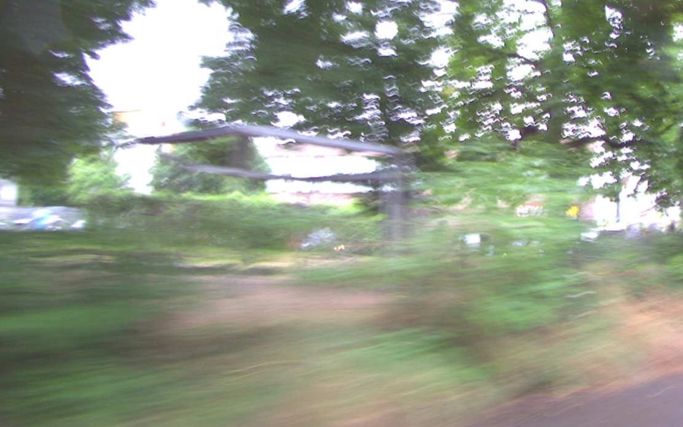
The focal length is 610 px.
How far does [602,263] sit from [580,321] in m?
2.15

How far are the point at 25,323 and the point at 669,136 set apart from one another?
23.0 m

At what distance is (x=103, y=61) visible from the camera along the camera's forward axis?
147 inches

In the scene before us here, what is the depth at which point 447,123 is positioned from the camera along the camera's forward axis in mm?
26938

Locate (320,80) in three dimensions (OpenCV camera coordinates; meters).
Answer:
(-0.14, -0.95, 4.58)

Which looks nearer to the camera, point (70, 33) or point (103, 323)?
point (70, 33)

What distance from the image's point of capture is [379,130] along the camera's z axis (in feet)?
52.2

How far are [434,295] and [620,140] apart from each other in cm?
1852

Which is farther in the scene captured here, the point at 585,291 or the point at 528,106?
the point at 528,106

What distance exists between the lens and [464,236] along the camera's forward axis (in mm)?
5356

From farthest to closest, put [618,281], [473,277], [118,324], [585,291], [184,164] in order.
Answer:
[184,164], [618,281], [585,291], [473,277], [118,324]

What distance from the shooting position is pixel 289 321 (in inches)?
239

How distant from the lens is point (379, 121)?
15807mm

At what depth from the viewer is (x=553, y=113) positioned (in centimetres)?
1644

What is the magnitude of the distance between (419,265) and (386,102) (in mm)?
10736

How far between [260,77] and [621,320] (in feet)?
15.1

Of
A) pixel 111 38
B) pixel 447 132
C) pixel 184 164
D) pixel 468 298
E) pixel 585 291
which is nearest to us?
pixel 111 38

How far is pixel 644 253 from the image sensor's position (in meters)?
9.02

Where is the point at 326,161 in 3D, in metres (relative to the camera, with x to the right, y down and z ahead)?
(-1.15, -4.28, 53.08)

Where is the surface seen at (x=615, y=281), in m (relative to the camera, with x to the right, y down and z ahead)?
(3.37, 0.80, 7.11)

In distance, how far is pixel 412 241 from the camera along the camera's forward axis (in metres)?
5.91

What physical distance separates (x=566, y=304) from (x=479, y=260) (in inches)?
80.3
